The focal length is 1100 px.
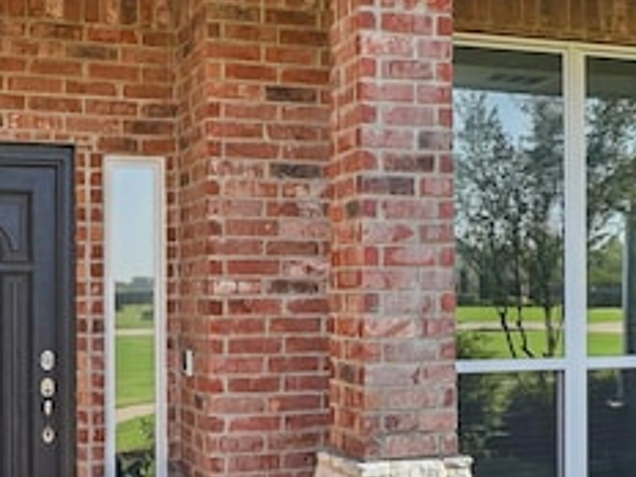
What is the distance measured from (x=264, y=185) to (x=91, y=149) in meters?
0.96

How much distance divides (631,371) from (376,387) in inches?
89.5

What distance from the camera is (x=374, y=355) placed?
160 inches

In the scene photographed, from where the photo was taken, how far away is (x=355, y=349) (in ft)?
13.6

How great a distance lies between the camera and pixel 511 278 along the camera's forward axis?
5.62 metres

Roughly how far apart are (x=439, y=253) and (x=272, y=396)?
131 cm

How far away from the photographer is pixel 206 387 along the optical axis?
5.06 m

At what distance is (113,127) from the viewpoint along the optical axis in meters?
5.56

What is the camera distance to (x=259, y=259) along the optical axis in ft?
16.7

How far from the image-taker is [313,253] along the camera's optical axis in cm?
521

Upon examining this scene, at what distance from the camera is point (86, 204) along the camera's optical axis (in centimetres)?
550

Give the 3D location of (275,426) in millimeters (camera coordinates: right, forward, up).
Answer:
(-194, 5067, -872)

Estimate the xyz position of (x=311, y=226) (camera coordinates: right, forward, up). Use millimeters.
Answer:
(-26, 5214, 51)

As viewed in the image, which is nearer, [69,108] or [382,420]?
[382,420]

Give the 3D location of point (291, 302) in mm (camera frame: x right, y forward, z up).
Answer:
(-117, 5155, -306)

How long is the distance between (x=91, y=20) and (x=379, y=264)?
7.38ft

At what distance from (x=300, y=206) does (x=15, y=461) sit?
1874 mm

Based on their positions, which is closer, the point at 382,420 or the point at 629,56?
the point at 382,420

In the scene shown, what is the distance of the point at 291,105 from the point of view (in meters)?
5.21

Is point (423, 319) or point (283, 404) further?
point (283, 404)

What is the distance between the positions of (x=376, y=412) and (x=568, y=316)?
77.6 inches
